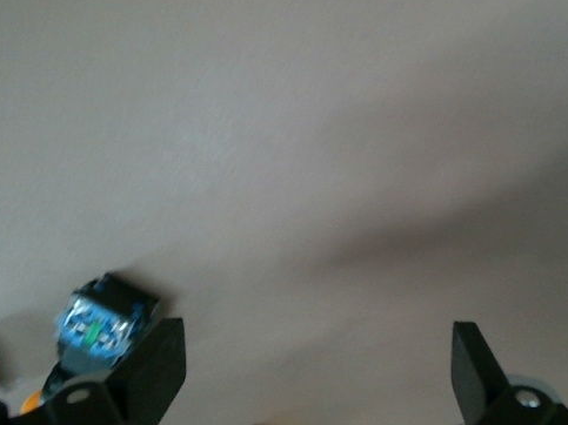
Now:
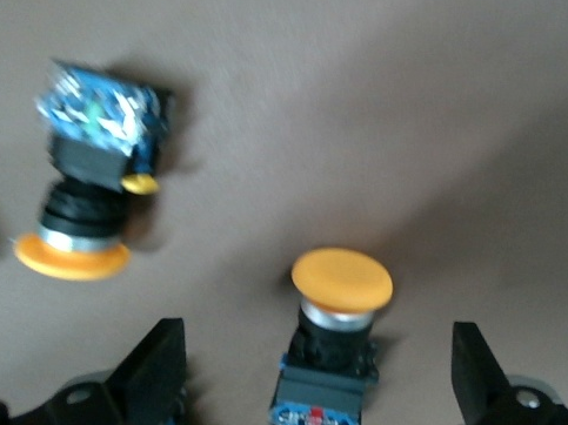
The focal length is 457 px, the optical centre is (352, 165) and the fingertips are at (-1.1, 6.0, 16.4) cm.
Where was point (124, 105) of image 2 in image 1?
[115, 329]
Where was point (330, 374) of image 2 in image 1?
out of view
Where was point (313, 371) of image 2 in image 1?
out of view
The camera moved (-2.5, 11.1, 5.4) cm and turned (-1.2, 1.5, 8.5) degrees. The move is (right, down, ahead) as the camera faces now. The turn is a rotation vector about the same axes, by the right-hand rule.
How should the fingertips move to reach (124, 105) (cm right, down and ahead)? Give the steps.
In image 1: (115, 329)
Lens distortion: small
Corrected for the turn = (115, 329) rotated by (1.2, -1.5, -8.5) degrees = (128, 355)
Disparity in y = 355 − 105 = 250 px
Pixels from centre = 355 − 165 = 190 px
Depth = (focal length × move down − pixels from centre × move ahead) ÷ disparity = (457 × 11.1 − 190 × 5.4) ÷ 250 = (5072.7 − 1026) ÷ 250 = 4046.7 ÷ 250 = 16.2 cm
Right of the camera = (x − centre x) × depth ÷ focal length = (124 − 352) × 16.2 ÷ 457 = -8.1 cm
Down from the camera = (y − centre y) × depth ÷ focal length = (105 − 165) × 16.2 ÷ 457 = -2.1 cm
From the fingertips = (right, down, depth) − fingertips = (-8.1, -2.1, 16.2) − (-1.1, 6.0, 16.4) = (-7.0, -8.1, -0.2) cm
Between the fingers? no
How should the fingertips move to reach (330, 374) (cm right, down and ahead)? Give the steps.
In image 1: out of view, so can't triangulate
Estimated depth ≈ 17.5 cm
Right of the camera = (x − centre x) × depth ÷ focal length = (330 − 352) × 17.5 ÷ 457 = -0.8 cm
Down from the camera = (y − centre y) × depth ÷ focal length = (374 − 165) × 17.5 ÷ 457 = 8.0 cm
From the fingertips = (right, down, depth) − fingertips = (-0.8, 8.0, 17.5) − (-1.1, 6.0, 16.4) = (0.3, 2.0, 1.1) cm
Between the fingers? no
